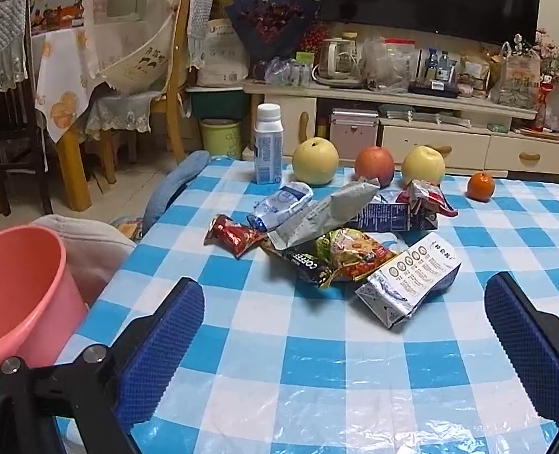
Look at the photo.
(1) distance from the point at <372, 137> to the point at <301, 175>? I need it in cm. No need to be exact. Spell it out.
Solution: one hundred one centimetres
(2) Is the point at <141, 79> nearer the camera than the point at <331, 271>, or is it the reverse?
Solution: the point at <331, 271>
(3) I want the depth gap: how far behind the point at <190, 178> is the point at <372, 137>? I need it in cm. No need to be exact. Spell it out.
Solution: eighty-five centimetres
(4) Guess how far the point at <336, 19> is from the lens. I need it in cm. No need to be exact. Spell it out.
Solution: one hundred fifty centimetres
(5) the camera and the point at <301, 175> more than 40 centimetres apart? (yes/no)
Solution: yes
